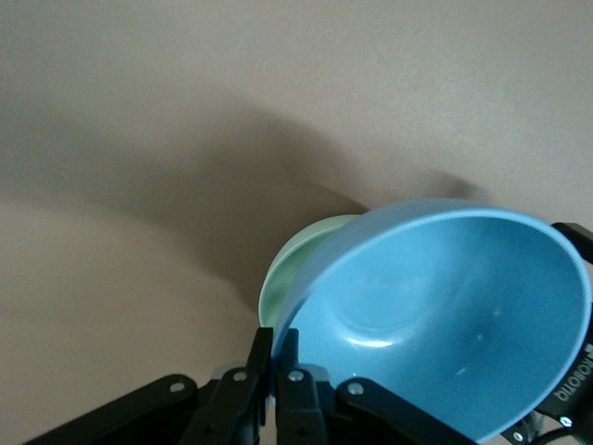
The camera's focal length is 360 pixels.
> Distance of the spot at pixel (52, 34) from the lens? Tell me briefly.
Somewhere near 8 inches.
> From this vantage point, how far off is the spot at pixel (327, 115)? Answer in a sentence.
It's roughly 10 inches from the lens.
> How do the spot at pixel (551, 412) and the spot at pixel (542, 198) compare, which is closer to the camera? Answer in a sentence.
The nearer one is the spot at pixel (551, 412).
> For this image, determine the depth of the spot at pixel (424, 56). Answer in a sentence.
It's 9 inches away.
> Determine the additional camera distance of the spot at pixel (227, 264) over the spot at pixel (507, 282). Answer in a sentence.
The gap is 5 inches.
> Please compute the straight-line distance between the spot at pixel (507, 282) and the spot at pixel (52, 34). Tell me briefly.
roughly 11 inches
